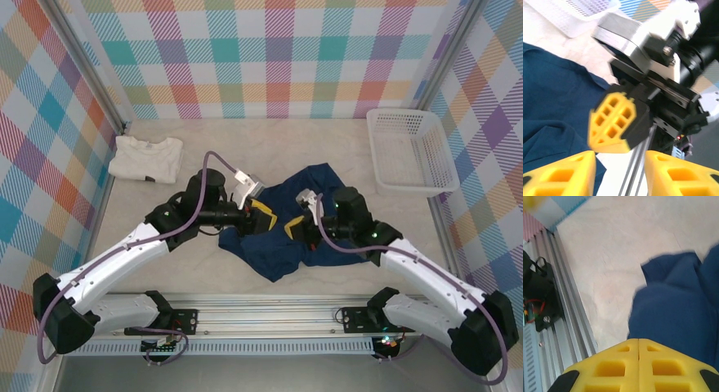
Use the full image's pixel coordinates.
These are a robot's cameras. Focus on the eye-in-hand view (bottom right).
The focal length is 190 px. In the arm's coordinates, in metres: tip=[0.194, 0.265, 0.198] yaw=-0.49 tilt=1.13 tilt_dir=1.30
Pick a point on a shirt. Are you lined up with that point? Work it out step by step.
Shirt: pixel (716, 310)
Spot straight below the gripper: (701, 388)
Gap right in the image ≈ 0.038 m
Gap up in the image ≈ 0.056 m
Image right, in the arm's axes = (cos(yaw), sin(yaw)) = (cos(-0.49), sin(-0.49)) = (0.882, -0.471)
Image up, in the arm's axes = (-sin(yaw), cos(yaw)) = (0.471, 0.882)
Move = gap right · image right + gap up · image up = 0.038 · (0.882, -0.471) + 0.056 · (0.471, 0.882) = (0.060, 0.031) m
New position = tip + move = (0.194, 0.265) + (0.060, 0.031) = (0.254, 0.296) m
Length of the move = √(0.060² + 0.031²) = 0.068 m
Lined up (within 0.02 m)? 0.068 ≥ 0.02, so no
